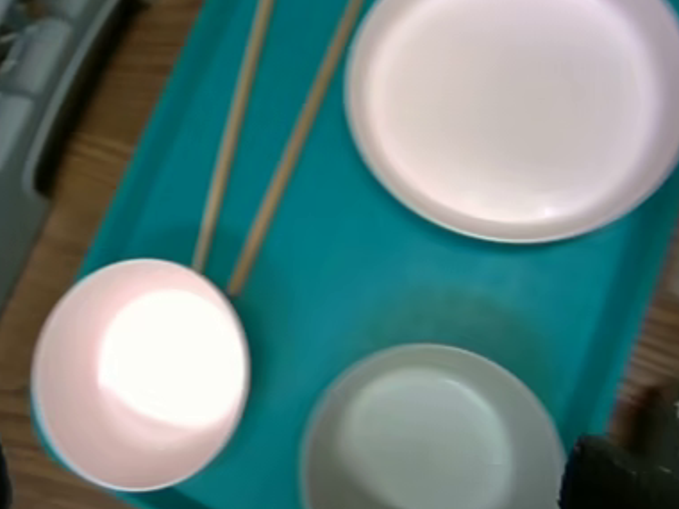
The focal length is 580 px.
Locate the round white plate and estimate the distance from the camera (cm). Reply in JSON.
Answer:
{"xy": [520, 83], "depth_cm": 34.9}

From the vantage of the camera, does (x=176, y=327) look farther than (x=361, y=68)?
No

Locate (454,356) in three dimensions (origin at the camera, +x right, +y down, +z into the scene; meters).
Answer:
(0.059, 0.053, 0.308)

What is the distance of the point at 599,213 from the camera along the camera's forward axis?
319mm

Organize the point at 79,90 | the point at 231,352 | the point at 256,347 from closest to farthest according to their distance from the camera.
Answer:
1. the point at 231,352
2. the point at 256,347
3. the point at 79,90

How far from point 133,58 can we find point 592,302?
1.072ft

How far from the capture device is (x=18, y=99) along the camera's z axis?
0.316 metres

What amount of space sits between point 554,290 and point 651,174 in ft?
0.254

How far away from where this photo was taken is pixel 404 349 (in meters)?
0.315

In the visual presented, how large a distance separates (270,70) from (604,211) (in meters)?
0.213

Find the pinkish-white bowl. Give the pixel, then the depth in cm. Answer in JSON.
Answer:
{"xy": [147, 370], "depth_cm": 32.6}

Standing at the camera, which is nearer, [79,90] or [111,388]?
[111,388]

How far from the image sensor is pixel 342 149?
356 millimetres

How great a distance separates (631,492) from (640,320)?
25.7 cm

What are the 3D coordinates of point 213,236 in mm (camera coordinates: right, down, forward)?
(-78, -11, 352)

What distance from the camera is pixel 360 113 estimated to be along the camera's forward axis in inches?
13.38

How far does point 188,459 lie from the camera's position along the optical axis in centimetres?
29.1

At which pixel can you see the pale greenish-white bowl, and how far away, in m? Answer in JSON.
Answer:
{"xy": [431, 458], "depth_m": 0.310}

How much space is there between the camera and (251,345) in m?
0.338

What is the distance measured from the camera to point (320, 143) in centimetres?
35.7
